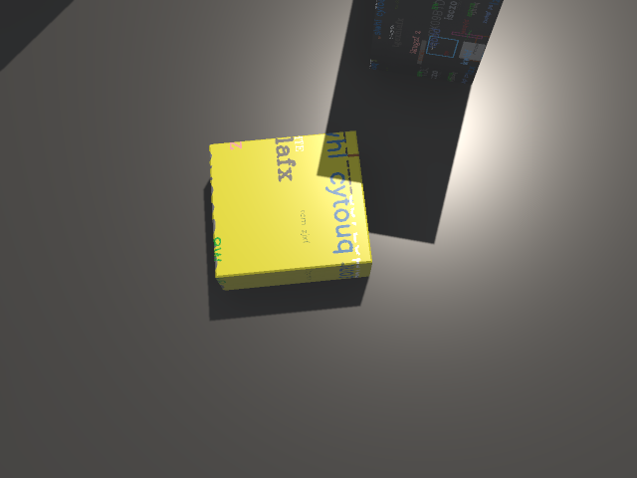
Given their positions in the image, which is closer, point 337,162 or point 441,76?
point 337,162

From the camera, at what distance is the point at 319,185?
0.34 meters

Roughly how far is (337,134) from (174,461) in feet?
0.59

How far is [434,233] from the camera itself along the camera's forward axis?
1.186 feet

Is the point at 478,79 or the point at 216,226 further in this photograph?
the point at 478,79

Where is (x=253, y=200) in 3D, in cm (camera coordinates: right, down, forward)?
(-3.2, -1.9, 34.0)

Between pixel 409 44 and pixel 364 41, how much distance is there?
0.142ft

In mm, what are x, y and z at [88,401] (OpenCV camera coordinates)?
(-114, 81, 338)

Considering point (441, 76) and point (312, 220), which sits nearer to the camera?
point (312, 220)

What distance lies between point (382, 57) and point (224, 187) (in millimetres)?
118

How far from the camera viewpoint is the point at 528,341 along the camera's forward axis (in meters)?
0.34

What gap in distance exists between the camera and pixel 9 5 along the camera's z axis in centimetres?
41.1

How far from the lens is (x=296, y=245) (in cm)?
33.2

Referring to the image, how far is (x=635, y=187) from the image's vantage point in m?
0.37

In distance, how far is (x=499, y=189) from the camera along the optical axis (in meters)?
0.37

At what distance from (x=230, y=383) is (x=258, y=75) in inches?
6.90

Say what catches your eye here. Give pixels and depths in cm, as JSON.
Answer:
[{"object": "box", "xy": [289, 211], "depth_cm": 33.8}]

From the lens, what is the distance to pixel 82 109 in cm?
38.8
